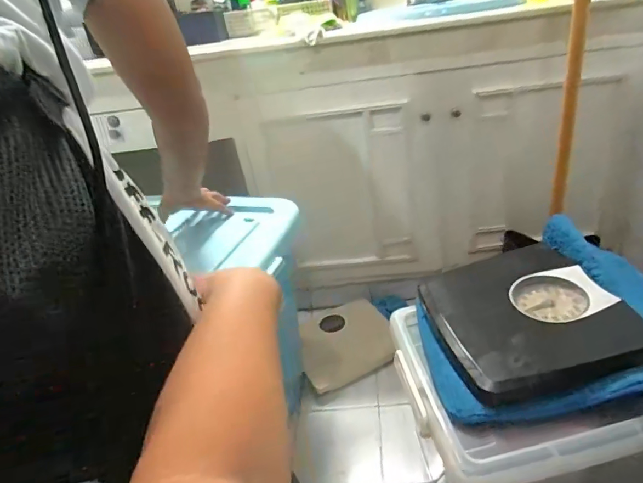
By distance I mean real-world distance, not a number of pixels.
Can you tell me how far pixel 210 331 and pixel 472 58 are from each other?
2.989ft

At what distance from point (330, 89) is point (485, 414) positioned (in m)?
0.811

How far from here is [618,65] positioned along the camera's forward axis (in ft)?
3.323

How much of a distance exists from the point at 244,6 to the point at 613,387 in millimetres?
1284

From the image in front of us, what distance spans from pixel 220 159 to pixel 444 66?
611 mm

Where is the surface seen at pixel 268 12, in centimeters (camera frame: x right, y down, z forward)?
(-15.3, -66.9, 126.0)

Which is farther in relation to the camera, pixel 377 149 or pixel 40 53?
pixel 377 149

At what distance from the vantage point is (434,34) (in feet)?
3.069

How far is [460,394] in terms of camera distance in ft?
2.061

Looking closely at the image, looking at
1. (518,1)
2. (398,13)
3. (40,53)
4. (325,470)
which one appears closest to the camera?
(40,53)

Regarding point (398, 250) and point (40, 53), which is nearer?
point (40, 53)

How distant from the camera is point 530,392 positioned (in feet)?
1.914

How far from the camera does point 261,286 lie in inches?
14.55

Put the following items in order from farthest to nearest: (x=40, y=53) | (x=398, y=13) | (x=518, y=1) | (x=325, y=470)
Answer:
(x=398, y=13)
(x=518, y=1)
(x=325, y=470)
(x=40, y=53)

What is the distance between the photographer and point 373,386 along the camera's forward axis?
42.91 inches

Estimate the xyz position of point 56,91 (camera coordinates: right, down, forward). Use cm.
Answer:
(-15.8, -9.0, 27.0)

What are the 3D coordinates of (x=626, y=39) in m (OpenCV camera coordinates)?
(0.755, -0.500, 0.982)

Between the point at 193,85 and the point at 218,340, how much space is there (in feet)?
1.511

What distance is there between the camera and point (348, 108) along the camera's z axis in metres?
1.077

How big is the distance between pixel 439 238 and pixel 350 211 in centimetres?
26.1

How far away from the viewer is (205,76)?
101.8cm

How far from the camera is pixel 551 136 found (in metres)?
0.961

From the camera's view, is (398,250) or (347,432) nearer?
(347,432)
